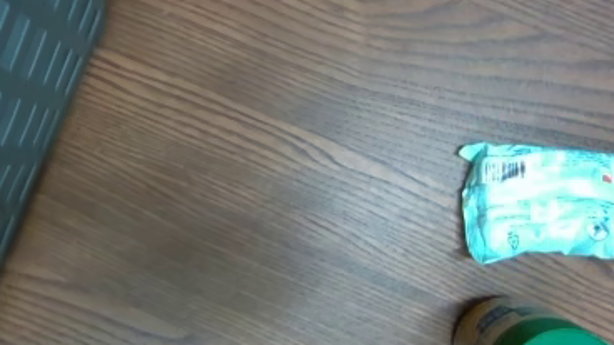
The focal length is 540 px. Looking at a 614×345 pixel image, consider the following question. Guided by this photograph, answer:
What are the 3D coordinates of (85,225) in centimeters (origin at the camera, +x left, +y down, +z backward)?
(15.9, 3.8, -37.2)

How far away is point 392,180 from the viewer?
38.4 centimetres

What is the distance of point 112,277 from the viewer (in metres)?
0.37

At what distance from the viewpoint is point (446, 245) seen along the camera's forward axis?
38.5 centimetres

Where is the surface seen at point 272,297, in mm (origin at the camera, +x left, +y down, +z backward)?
(25, 88, -378)

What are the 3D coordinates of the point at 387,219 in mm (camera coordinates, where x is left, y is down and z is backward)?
(-54, 33, -383)

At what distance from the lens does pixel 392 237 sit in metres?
0.38

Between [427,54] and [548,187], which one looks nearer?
[548,187]

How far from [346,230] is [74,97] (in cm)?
20.6

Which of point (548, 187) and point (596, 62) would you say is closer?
point (548, 187)

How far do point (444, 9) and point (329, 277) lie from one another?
200 millimetres

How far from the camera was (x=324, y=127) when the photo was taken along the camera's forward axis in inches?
15.05

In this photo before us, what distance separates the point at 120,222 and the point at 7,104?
0.467ft

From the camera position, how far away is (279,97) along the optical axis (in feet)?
1.25

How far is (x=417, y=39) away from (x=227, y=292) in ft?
0.72

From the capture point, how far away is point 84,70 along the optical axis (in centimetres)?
37.4

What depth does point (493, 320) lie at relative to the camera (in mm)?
345

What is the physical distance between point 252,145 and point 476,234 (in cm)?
16.0

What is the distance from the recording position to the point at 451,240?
0.39m

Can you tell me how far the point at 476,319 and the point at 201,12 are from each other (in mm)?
278
